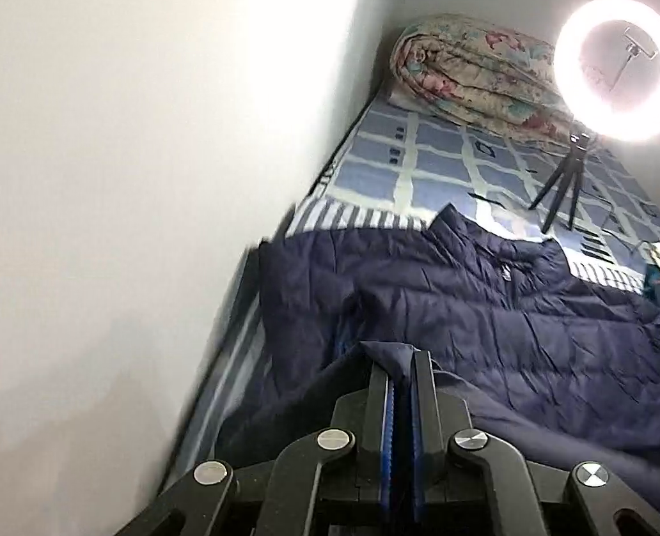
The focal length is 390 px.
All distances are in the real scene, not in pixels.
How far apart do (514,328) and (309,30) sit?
1.463ft

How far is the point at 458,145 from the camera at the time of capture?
925 millimetres

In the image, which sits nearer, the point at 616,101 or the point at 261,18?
the point at 261,18

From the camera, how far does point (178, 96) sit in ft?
0.715

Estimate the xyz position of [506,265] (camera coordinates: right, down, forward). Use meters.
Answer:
(0.262, -0.004, 0.543)

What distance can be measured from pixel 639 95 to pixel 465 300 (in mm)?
479

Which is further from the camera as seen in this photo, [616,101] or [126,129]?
[616,101]

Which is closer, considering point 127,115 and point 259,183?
point 127,115

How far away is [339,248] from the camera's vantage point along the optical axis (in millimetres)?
510

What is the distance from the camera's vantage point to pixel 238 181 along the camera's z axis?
0.371 metres

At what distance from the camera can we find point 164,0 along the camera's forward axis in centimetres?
16.1

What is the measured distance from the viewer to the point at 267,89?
13.96 inches

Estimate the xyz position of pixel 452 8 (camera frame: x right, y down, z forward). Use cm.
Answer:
(40.5, -95.5, 115.4)

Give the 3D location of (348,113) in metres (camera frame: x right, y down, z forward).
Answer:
(0.033, -0.352, 0.848)

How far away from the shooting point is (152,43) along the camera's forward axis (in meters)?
0.171

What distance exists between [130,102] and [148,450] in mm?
263

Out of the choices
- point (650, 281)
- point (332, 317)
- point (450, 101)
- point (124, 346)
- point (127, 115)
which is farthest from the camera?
point (450, 101)

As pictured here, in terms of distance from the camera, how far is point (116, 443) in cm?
23.1

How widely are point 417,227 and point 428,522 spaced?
572 millimetres

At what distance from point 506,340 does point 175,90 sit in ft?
1.419

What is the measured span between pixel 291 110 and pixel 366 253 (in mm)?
207

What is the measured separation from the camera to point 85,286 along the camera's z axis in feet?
0.601

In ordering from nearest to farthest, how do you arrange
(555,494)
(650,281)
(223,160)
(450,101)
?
1. (555,494)
2. (223,160)
3. (650,281)
4. (450,101)
